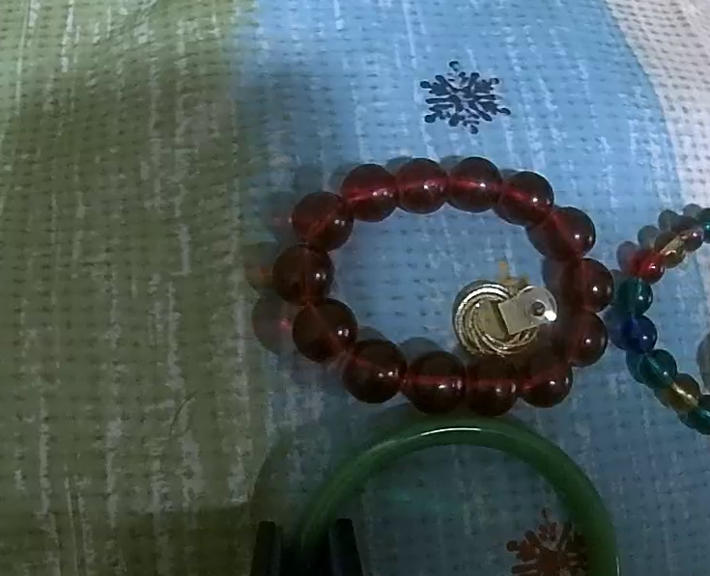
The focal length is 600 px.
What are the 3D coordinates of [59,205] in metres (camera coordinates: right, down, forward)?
(-0.069, -0.022, 0.129)

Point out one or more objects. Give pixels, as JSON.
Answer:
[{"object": "gold ring", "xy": [489, 322]}, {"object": "green bangle", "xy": [585, 525]}, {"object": "multicoloured bead bracelet", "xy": [648, 351]}, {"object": "dark red bead bracelet", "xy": [320, 279]}]

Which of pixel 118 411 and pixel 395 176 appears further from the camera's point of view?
pixel 395 176

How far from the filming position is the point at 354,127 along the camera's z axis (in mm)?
144

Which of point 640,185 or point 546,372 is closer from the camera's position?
point 546,372

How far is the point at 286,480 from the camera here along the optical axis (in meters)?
0.11

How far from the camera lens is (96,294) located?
12.2 cm

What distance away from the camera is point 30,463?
0.351 ft

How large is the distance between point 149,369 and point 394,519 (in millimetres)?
60

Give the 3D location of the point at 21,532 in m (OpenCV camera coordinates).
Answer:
(-0.069, 0.049, 0.101)

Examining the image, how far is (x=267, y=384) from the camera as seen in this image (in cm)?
12.0

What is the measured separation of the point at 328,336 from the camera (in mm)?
123

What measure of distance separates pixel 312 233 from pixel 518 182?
5.2 cm

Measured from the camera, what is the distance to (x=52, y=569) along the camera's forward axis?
100mm

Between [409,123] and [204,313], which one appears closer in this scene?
[204,313]

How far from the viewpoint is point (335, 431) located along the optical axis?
119 millimetres

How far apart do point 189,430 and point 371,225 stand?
0.06 metres

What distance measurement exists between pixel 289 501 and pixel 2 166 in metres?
0.11
